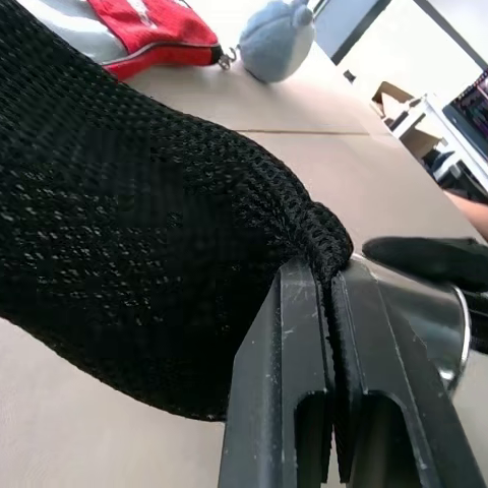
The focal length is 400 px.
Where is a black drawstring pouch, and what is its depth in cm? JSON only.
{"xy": [108, 234], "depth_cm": 9.5}
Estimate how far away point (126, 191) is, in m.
0.103
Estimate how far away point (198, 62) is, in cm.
32.1
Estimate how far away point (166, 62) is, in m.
0.292
